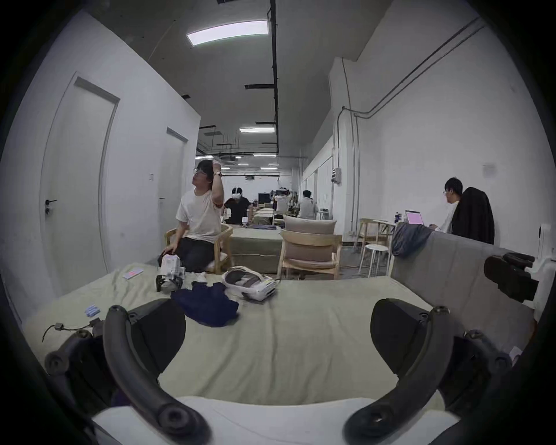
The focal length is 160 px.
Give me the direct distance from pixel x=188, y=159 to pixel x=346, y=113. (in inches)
roughly 151.5 in

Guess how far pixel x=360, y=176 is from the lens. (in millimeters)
3381 mm, roughly.

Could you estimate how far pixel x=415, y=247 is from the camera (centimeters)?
Looks like 71.4 cm.

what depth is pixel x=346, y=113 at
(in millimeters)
Pixel x=346, y=113 sits about 3226 mm away.

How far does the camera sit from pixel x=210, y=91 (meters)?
Its depth is about 4.693 m.

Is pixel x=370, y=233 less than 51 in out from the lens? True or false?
False

